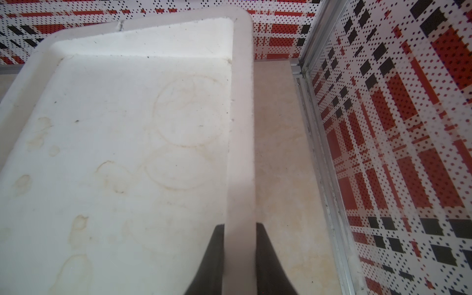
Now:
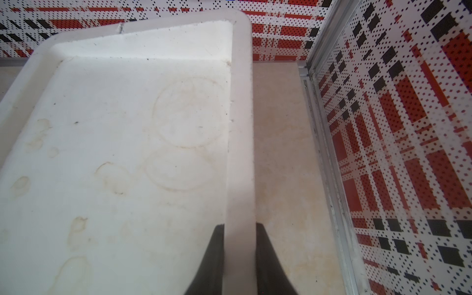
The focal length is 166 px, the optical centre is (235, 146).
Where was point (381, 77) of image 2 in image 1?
[373, 74]
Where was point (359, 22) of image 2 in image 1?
[350, 18]
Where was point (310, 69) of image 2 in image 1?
[303, 67]
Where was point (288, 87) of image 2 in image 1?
[281, 86]
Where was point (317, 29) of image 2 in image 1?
[308, 26]
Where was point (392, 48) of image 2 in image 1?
[383, 44]
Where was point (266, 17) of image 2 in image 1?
[256, 15]
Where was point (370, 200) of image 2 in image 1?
[365, 199]
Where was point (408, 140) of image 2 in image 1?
[400, 139]
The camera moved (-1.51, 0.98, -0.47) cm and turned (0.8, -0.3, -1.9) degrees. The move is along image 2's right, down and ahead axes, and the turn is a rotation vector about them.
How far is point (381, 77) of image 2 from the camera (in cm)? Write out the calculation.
In image 1: (373, 74)
Lens distortion: small, but non-square pixels can throw off triangulation
Depth by eye ≈ 31.4 cm
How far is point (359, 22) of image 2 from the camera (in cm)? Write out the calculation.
In image 1: (350, 18)
Lens distortion: small, but non-square pixels can throw off triangulation
Depth by eye ≈ 35.8 cm
